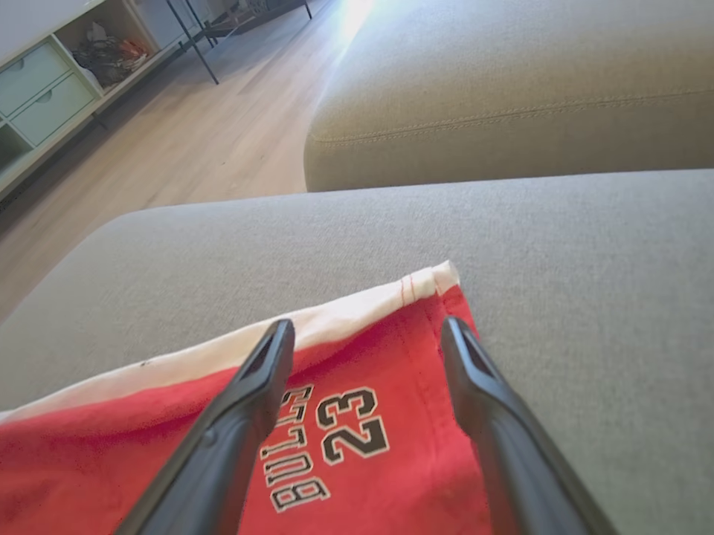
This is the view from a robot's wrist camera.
Query: Is the point at (415,498) at a shallower depth than the point at (506,469)?
Result: no
Query: How much further from the camera does the point at (51,44) appear to be than the point at (680,388)? Give it in centimetres. Round it.
Result: by 161 cm
Query: How much further from the camera does the point at (256,82) appear to be than the point at (414,497)? Give it in centimetres. Round it.
Result: Roughly 170 cm.
Query: What's the distance from my viewpoint to the point at (610,457)? Give it in centimetres. Round it.
Result: 14 cm, roughly.
